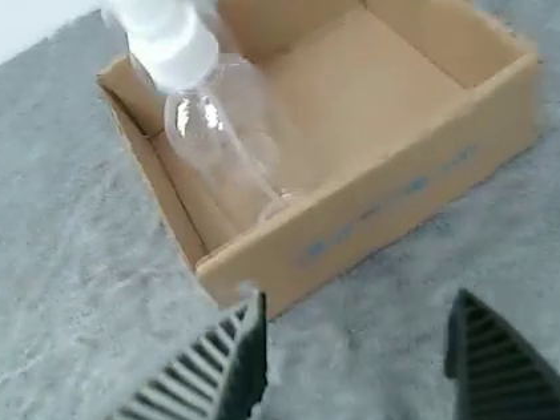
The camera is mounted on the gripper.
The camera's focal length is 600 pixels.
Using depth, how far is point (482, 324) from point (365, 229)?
about 127 mm
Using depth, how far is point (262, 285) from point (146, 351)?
about 73 mm
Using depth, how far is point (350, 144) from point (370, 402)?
about 125 mm
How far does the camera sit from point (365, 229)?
about 238 mm
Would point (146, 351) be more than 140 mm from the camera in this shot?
yes
